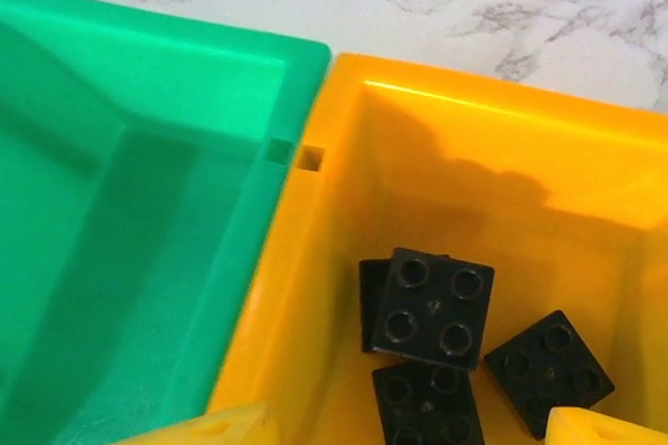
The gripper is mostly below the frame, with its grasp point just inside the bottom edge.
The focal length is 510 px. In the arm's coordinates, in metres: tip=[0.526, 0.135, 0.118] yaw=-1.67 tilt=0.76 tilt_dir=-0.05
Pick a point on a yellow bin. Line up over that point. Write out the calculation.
Yellow bin: pixel (514, 155)
Where the gripper would land: (426, 422)
Gap right in the picture ≈ 0.028 m
Gap up in the picture ≈ 0.076 m
Picture right, in the arm's axes = (cos(yaw), sin(yaw)) = (cos(-1.67), sin(-1.67)) = (-0.099, -0.995)
Picture up, in the arm's axes = (-sin(yaw), cos(yaw)) = (0.995, -0.099)
Move = gap right × picture right + gap up × picture up = 0.028 × (-0.099, -0.995) + 0.076 × (0.995, -0.099) = (0.073, -0.035) m
Target = tip + move = (0.526, 0.135) + (0.073, -0.035) = (0.599, 0.100) m
Distance to move = √(0.073² + (-0.035)²) = 0.081 m
Lined up already (within 0.02 m)? 0.081 ≥ 0.02, so no
